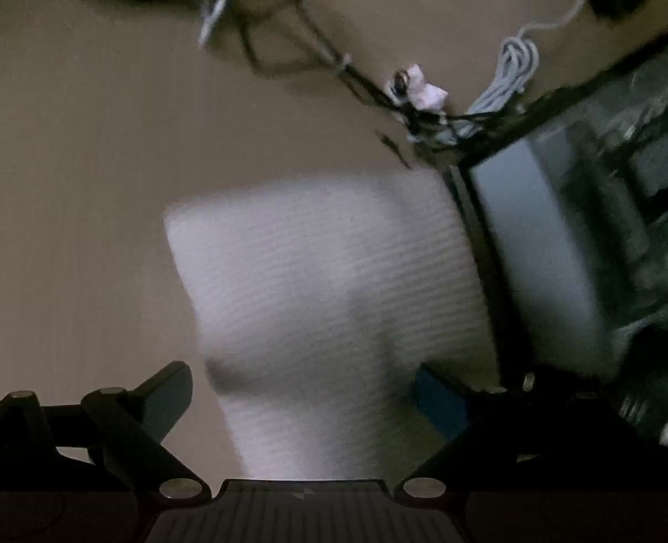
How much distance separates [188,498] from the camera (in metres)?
0.06

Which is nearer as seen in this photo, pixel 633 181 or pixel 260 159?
pixel 260 159

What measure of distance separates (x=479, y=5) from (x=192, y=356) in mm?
430

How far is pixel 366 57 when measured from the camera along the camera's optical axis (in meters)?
0.41

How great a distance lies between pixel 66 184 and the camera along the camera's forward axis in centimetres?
17.2

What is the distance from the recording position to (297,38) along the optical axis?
361 mm

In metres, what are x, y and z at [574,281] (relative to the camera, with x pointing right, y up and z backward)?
(0.252, -0.010, -0.381)

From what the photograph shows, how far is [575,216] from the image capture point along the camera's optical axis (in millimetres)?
430

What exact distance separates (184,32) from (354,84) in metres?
0.20

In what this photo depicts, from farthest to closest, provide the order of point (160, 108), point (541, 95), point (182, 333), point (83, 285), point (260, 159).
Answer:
point (541, 95) > point (260, 159) > point (160, 108) > point (182, 333) > point (83, 285)

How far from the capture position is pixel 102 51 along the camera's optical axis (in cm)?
21.4

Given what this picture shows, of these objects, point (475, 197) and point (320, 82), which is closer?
point (320, 82)

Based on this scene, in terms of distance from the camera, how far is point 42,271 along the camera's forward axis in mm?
150

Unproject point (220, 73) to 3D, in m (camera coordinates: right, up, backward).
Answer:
(-0.086, 0.154, -0.289)

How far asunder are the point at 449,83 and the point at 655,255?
317 mm

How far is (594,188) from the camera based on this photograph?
1.387 feet

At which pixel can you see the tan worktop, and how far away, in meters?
(24, 213), 0.151 meters

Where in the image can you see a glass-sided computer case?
[632,213]

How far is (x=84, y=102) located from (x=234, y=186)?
11.0 cm
